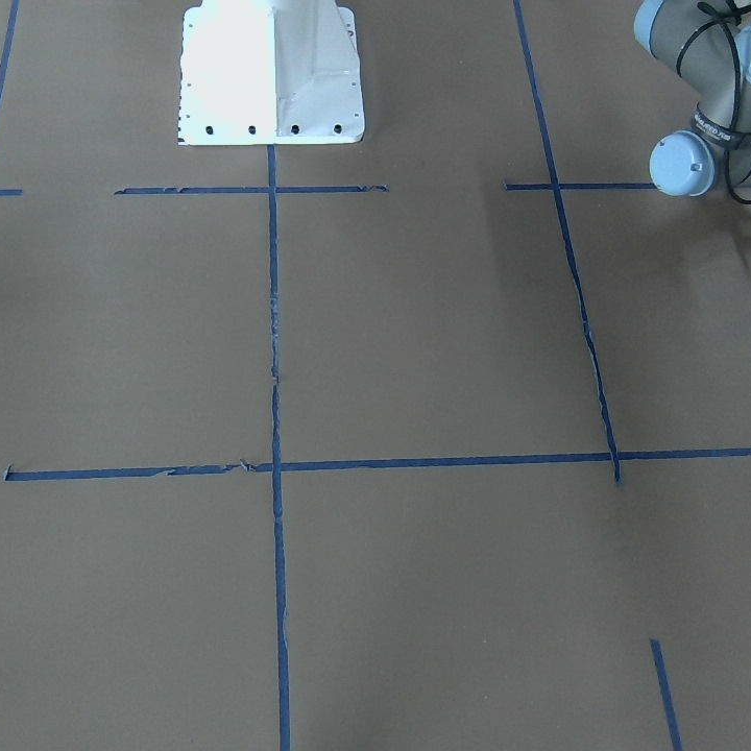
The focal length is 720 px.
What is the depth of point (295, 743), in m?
0.72
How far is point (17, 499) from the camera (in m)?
0.81
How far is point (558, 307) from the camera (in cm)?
94.2
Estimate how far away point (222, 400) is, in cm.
86.9
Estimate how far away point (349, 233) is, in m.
0.97
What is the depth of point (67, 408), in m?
0.85
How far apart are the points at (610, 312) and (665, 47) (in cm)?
32.3
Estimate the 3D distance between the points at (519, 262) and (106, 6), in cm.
75.0
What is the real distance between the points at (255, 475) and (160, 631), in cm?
19.6
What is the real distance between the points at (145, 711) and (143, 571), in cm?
13.9
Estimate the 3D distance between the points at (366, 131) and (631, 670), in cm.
76.5
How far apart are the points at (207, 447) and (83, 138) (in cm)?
49.7
